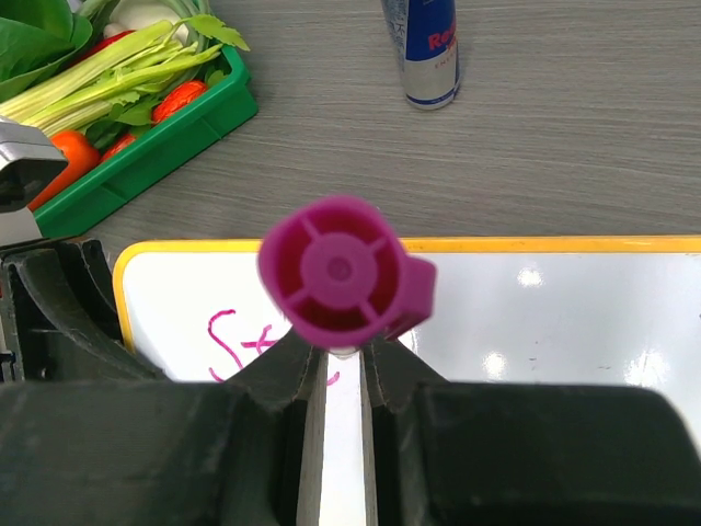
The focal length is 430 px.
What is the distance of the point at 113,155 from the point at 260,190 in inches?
5.73

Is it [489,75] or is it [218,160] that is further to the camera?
[218,160]

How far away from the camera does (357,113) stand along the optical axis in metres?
0.418

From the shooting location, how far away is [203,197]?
0.440 meters

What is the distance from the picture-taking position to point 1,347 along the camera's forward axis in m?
0.205

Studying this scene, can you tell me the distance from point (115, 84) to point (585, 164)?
43.3cm

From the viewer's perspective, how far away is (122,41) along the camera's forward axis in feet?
1.378

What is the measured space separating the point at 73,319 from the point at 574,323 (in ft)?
0.758

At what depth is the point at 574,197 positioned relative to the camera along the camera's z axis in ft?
1.099

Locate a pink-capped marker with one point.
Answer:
(340,274)

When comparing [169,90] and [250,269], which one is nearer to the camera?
[250,269]

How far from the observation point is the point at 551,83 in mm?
369

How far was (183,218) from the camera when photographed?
43.9cm

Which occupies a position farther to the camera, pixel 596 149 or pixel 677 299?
pixel 596 149

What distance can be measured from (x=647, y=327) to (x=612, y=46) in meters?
0.315

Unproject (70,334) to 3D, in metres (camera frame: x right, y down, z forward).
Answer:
(-0.138, 0.035, 0.208)

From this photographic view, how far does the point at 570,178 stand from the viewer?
0.340 m

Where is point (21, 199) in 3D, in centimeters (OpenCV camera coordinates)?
(-17.4, -3.3, 22.3)
